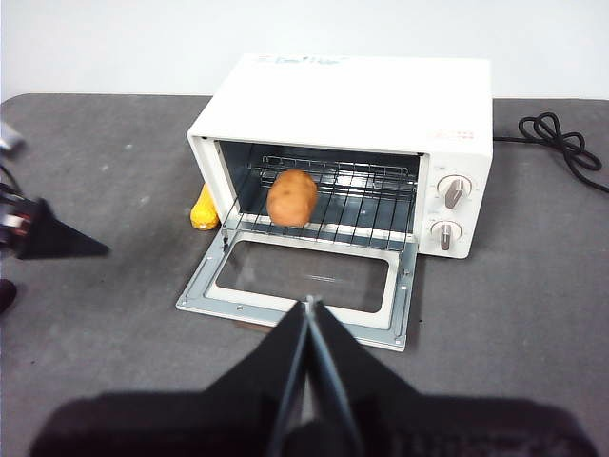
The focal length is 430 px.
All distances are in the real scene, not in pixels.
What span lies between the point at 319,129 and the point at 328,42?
1.347 feet

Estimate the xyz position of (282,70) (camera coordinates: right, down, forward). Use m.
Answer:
(-0.042, -0.221, 0.607)

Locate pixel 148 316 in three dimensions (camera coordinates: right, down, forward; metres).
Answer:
(-0.224, 0.123, 0.592)

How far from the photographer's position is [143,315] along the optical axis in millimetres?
594

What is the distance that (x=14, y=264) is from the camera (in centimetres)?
68.1

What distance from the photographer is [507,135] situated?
0.782 metres

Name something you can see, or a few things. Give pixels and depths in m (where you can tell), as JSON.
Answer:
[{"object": "knobs", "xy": [454, 190], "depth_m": 0.482}, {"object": "oven", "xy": [381, 106], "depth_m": 0.524}, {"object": "wire rack", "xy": [362, 205]}]

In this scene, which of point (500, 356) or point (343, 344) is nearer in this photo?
point (343, 344)

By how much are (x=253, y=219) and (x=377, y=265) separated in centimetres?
19.3

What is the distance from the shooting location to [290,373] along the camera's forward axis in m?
0.086

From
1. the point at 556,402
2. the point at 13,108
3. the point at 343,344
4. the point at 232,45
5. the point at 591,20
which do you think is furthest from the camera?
the point at 13,108

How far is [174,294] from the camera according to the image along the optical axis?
61.4cm

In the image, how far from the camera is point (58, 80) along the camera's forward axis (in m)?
1.034

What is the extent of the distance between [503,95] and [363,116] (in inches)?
19.19

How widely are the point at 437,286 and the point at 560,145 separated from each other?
13.79 inches

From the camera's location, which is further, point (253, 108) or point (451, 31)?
point (451, 31)

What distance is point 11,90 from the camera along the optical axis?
1.079 m

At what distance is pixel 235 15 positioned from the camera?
832 millimetres
